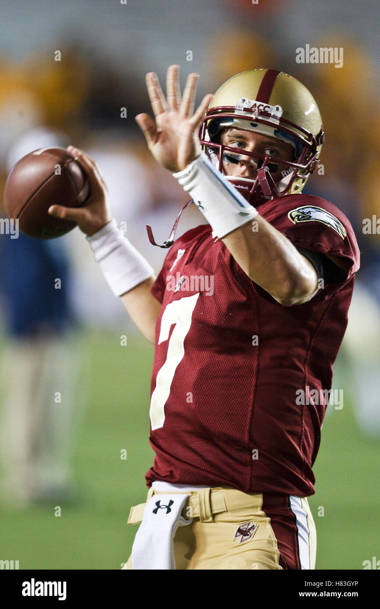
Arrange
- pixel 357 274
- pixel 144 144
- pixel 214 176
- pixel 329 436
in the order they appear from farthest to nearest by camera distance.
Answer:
1. pixel 144 144
2. pixel 357 274
3. pixel 329 436
4. pixel 214 176

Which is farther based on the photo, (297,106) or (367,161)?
(367,161)

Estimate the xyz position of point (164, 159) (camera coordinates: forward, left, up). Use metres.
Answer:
(2.71, 0.05, 0.29)

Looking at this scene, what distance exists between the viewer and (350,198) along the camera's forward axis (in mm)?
15430

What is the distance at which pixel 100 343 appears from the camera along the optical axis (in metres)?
17.2

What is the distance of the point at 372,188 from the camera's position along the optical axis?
15.9 metres

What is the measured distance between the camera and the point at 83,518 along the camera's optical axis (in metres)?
5.87

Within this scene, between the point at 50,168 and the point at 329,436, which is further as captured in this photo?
the point at 329,436

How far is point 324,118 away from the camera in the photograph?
16609mm

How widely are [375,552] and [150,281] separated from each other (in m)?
2.00

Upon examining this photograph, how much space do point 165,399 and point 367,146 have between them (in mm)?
14199

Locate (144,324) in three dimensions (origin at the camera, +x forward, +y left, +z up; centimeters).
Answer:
(370, 12, -6)

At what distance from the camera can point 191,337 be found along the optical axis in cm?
293

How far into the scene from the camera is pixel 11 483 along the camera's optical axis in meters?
6.48

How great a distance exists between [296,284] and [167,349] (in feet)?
1.94

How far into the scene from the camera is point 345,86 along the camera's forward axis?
1714 centimetres

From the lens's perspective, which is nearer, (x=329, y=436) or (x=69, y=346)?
(x=69, y=346)

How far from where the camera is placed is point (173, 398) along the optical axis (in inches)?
116

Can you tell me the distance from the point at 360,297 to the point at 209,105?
10.6 meters

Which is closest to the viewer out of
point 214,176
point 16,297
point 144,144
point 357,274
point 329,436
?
point 214,176

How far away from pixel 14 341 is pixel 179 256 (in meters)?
3.46

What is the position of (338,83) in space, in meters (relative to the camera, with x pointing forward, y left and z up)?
(17.05, -1.85, 2.76)

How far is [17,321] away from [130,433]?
2094 mm
